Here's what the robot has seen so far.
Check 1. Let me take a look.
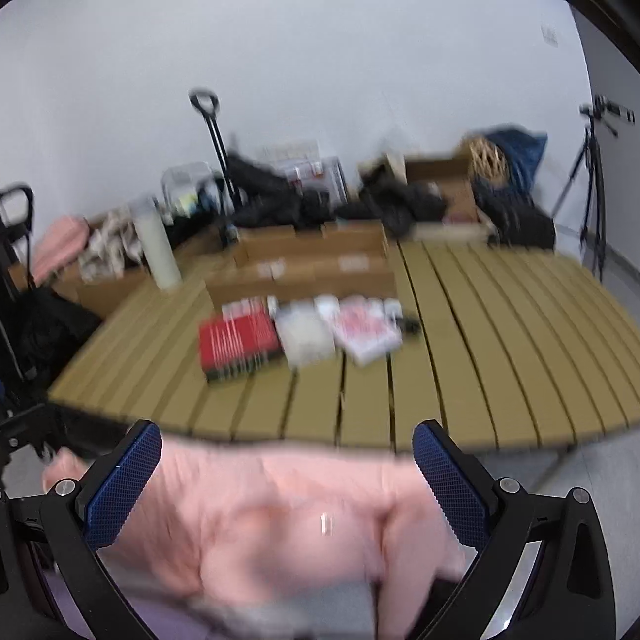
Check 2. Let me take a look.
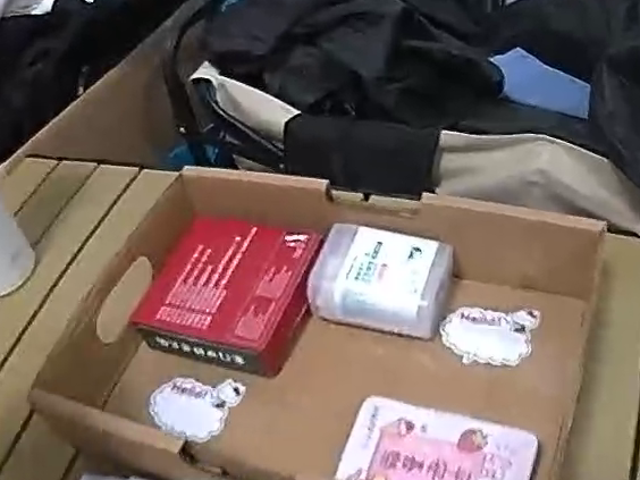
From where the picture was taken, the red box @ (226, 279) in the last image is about 46 cm away.
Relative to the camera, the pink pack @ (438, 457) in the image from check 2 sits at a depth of 38 cm.
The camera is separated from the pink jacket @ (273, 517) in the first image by 20 cm.
